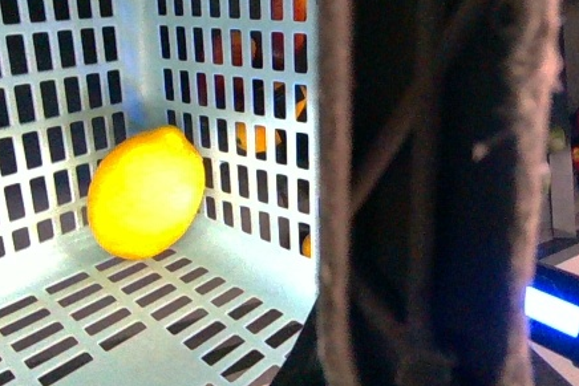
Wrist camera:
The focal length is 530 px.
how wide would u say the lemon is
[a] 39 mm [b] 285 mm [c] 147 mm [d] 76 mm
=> [d]
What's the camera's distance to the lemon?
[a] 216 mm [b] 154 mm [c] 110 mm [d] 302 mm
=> [d]
